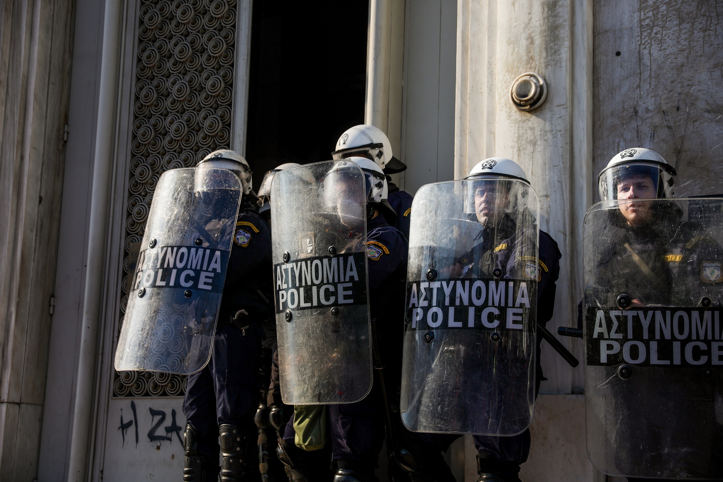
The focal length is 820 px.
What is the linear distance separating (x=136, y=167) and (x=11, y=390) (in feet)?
5.99

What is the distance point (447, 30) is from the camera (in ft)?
18.1

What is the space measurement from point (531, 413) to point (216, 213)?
6.11 ft

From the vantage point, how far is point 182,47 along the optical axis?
6.19 meters

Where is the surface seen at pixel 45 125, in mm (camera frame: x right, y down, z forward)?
(-2409, -876, 6211)

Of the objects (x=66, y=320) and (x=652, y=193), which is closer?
(x=652, y=193)

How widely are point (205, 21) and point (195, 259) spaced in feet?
9.17

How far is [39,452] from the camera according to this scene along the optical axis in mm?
5918

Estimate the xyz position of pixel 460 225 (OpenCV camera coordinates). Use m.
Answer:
(0.43, -0.07, 3.49)

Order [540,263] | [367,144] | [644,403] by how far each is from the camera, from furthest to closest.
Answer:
[367,144], [540,263], [644,403]

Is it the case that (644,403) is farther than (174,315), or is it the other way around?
(174,315)

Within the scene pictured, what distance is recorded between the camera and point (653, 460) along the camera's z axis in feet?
10.1

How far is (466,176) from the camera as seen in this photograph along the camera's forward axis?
445 centimetres

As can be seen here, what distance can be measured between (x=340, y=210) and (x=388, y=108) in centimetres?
181

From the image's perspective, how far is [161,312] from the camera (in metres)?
4.00

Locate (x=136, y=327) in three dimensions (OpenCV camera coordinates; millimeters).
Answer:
(-1111, 428, 4031)

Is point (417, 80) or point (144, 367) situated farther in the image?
point (417, 80)

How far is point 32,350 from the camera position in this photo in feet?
19.4

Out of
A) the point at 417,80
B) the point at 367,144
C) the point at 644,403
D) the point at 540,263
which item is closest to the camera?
the point at 644,403

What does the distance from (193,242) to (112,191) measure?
2.29 meters

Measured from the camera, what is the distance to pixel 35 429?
5910 millimetres

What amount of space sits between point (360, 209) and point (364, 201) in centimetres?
4

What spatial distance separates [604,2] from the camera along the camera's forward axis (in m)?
4.74
